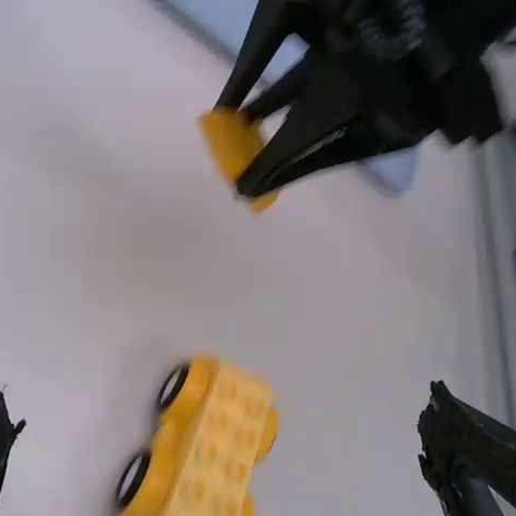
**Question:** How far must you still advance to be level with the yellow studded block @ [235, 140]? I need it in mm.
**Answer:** Approximately 127 mm

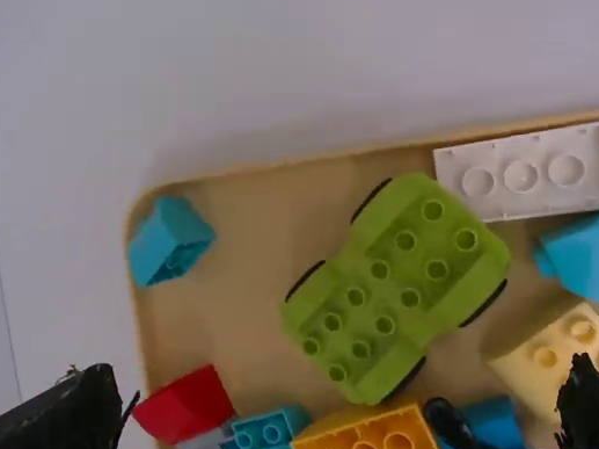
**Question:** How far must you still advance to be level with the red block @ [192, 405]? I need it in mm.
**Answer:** Approximately 93 mm

